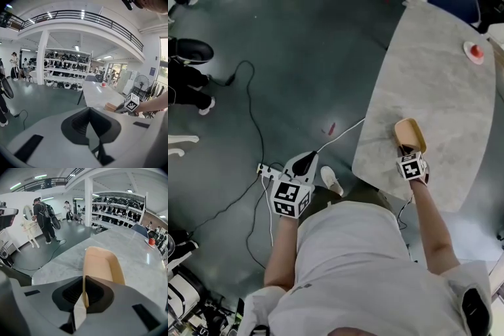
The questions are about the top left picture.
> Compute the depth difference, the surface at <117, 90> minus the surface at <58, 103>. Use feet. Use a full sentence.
The difference in camera distance, the surface at <117, 90> minus the surface at <58, 103>, is 7.6 ft.
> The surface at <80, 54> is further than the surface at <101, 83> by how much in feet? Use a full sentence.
The range offset of the surface at <80, 54> beyond the surface at <101, 83> is 3.0 ft.
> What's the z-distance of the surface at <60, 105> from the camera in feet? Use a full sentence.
The surface at <60, 105> appears at a camera distance of 4.3 ft.
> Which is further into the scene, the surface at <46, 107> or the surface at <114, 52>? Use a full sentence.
In this photo, of the surface at <46, 107> and the surface at <114, 52>, the more distant one is the surface at <114, 52>.
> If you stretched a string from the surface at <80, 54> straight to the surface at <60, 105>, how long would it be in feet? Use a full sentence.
Between the surface at <80, 54> and the surface at <60, 105>, the distance is 7.1 ft.
